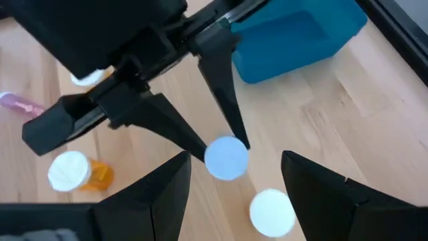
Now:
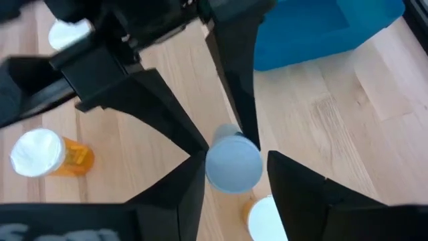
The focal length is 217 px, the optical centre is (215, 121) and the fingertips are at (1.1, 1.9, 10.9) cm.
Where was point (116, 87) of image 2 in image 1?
[134, 109]
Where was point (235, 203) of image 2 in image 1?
[239, 201]
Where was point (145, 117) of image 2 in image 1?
[156, 129]
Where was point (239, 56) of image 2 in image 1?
[221, 78]
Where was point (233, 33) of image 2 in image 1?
[215, 63]
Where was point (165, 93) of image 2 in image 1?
[169, 109]
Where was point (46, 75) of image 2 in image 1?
[86, 105]
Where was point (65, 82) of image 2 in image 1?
[99, 109]
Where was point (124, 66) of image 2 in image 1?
[139, 93]
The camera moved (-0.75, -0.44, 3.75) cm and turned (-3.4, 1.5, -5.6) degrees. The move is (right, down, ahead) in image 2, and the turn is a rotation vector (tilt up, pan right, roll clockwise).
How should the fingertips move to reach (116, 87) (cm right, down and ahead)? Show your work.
In image 1: (134, 109)
Lens distortion: small, but the point shifts too little to triangulate reliably
Estimated depth ≈ 8.9 cm
Right of the camera = (x − centre x) × depth / focal length = (116 − 215) × 8.9 / 217 = -4.1 cm
Down from the camera = (y − centre y) × depth / focal length = (87 − 121) × 8.9 / 217 = -1.4 cm
Offset = (right, down, depth) − fingertips = (-4.1, -1.4, 8.9) − (1.1, 1.9, 10.9) = (-5.2, -3.3, -2.0) cm
Between the fingers? no
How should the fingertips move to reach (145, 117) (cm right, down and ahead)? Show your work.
In image 1: (156, 129)
Lens distortion: small
Without the rotation = (156, 129) rotated by (3.4, -1.5, 5.6) degrees = (150, 110)
Shift in y = 110 − 117 = -7 px, too small to triangulate
Estimated depth ≈ 10.5 cm
Right of the camera = (x − centre x) × depth / focal length = (145 − 215) × 10.5 / 217 = -3.4 cm
Down from the camera = (y − centre y) × depth / focal length = (117 − 121) × 10.5 / 217 = -0.2 cm
Offset = (right, down, depth) − fingertips = (-3.4, -0.2, 10.5) − (1.1, 1.9, 10.9) = (-4.5, -2.1, -0.4) cm
Between the fingers? no
